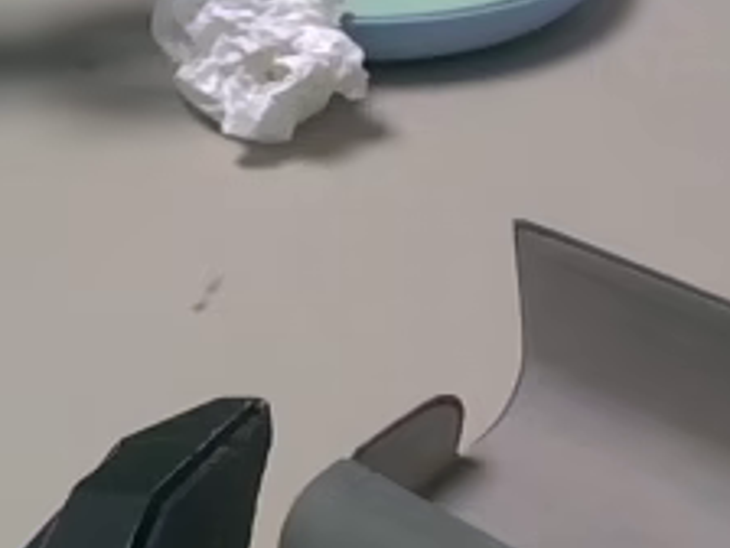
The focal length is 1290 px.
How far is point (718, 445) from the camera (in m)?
0.287
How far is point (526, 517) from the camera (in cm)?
28.1
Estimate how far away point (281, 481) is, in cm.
29.2
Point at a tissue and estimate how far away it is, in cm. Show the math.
Location: (259, 47)
Edges: (176, 83), (341, 21)
Size in the image = sqrt((341 - 176)^2 + (83 - 21)^2) = 176 px
Real size ≈ 5.7 cm
Depth = focal length * real size / size in the image = 1290 * 5.7 / 176 = 41.8 cm
